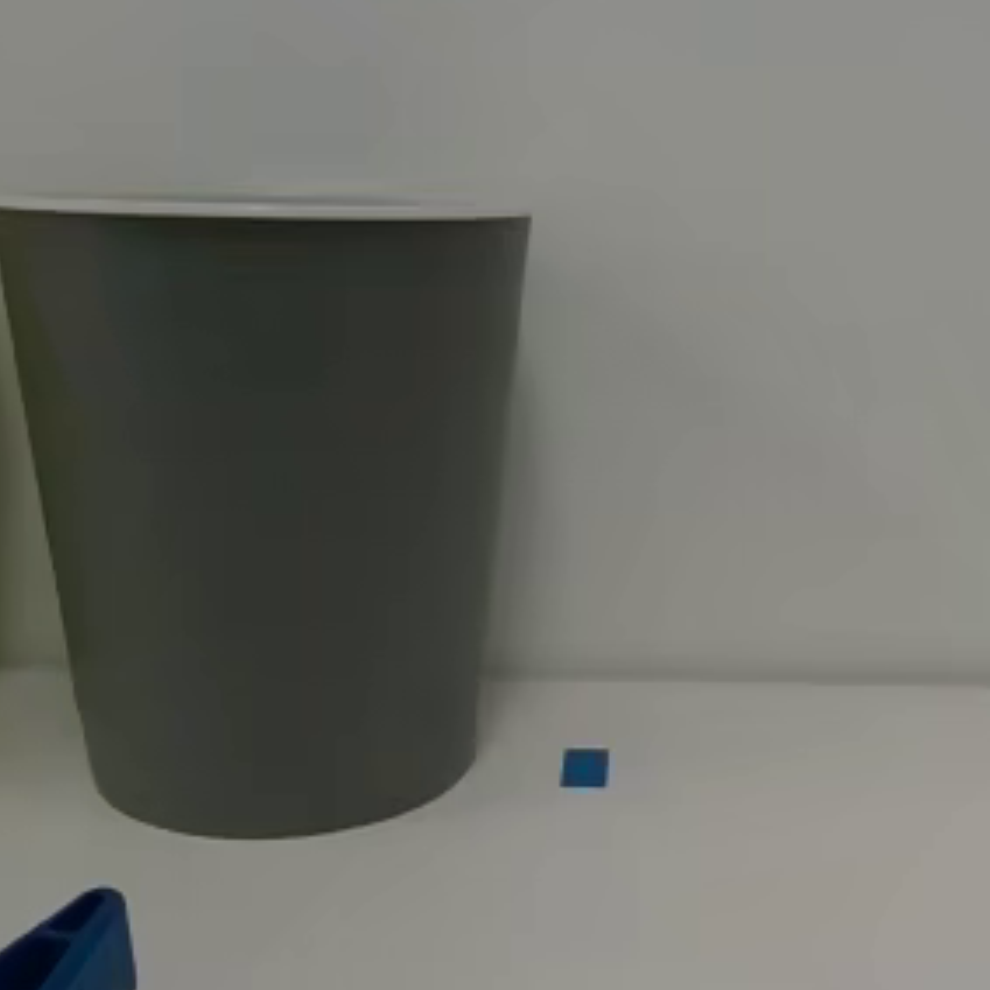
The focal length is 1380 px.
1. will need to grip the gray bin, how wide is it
roughly 16.5 centimeters
